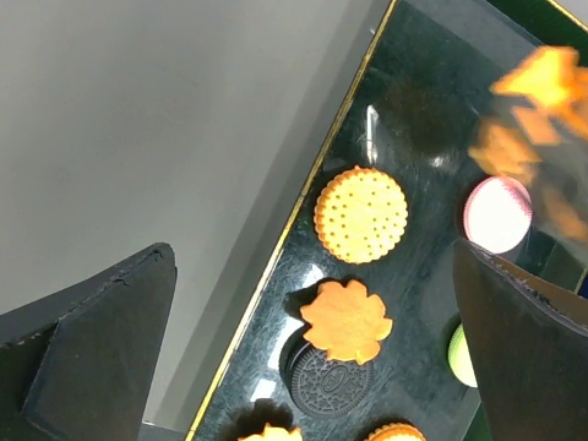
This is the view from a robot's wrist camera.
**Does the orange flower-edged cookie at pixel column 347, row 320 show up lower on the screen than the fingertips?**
Yes

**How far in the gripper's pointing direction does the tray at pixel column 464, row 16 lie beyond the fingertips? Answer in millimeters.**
Roughly 155 millimeters

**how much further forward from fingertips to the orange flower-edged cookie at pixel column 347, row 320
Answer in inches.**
Roughly 0.9 inches

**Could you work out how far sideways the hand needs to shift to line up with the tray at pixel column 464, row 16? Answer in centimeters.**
8.1 centimeters to the right

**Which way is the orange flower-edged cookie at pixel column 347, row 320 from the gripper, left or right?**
Right

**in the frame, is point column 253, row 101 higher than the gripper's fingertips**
Yes

